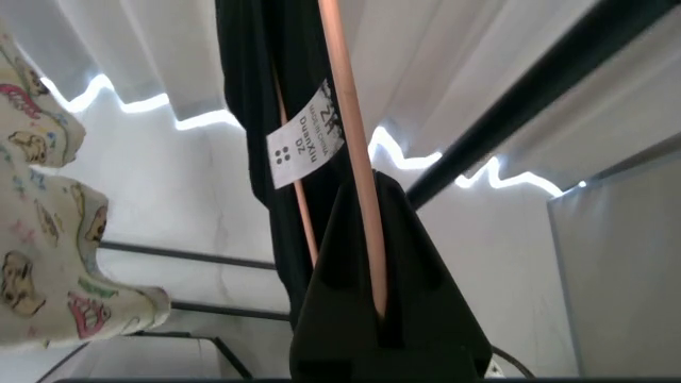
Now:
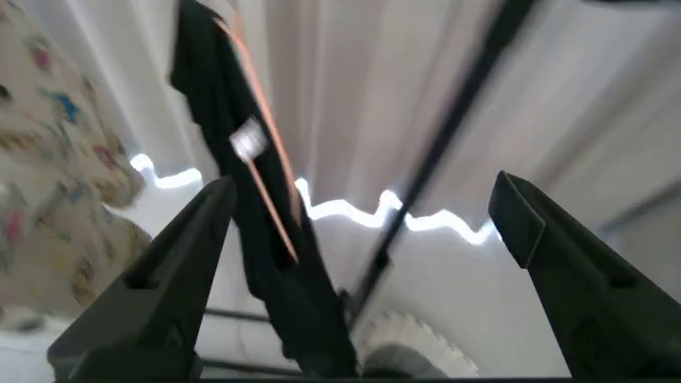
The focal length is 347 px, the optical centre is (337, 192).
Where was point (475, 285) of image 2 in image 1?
[461, 233]
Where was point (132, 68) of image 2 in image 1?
out of view
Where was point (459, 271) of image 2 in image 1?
[447, 218]
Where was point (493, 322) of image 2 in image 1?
[475, 270]
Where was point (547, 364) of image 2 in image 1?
[521, 309]
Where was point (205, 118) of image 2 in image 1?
moved
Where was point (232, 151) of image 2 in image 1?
moved
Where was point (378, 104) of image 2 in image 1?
[384, 35]
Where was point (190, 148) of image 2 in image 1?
[158, 71]
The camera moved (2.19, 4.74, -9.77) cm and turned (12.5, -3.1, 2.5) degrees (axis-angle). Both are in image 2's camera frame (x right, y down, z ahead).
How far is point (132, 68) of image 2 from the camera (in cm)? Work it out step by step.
Match in image 1: out of view, so can't triangulate
Estimated depth ≈ 90.2 cm
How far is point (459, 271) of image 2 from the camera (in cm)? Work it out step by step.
Match in image 1: (447, 218)
Lens distortion: small
Without the rotation = (447, 218) rotated by (-12.5, 3.1, -2.5) degrees = (476, 292)
Disparity in y = 292 - 271 = 21 px
Pixels from centre = 292 - 192 = 100 px
Depth = (focal length × move down - pixels from centre × move ahead) / disparity = (347 × 4.74 - 100 × (-9.77)) / 21 = (1644.78 - (-977)) / 21 = 2621.78 / 21 = 124.8 cm
